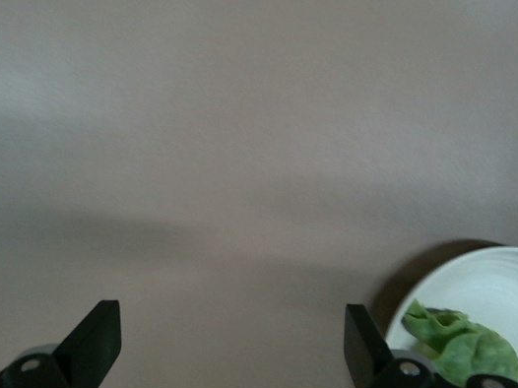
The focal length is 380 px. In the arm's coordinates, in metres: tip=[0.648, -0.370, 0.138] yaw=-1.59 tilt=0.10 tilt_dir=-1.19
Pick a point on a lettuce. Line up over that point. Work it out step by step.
Lettuce: at (461, 347)
Where the gripper would land: (228, 247)
Gap right in the image ≈ 0.186 m
Gap up in the image ≈ -0.085 m
Image right, in the arm's axes = (cos(yaw), sin(yaw)) = (cos(-1.59), sin(-1.59)) = (-0.019, -1.000)
Image up, in the arm's axes = (-sin(yaw), cos(yaw)) = (1.000, -0.019)
Move = gap right * image right + gap up * image up = 0.186 * (-0.019, -1.000) + (-0.085) * (1.000, -0.019) = (-0.089, -0.184) m
Target = tip + move = (0.648, -0.370) + (-0.089, -0.184) = (0.559, -0.554) m
Distance to move = sqrt((-0.089)^2 + (-0.184)^2) = 0.204 m
Lined up before moving (within 0.02 m)? 0.204 >= 0.02, so no
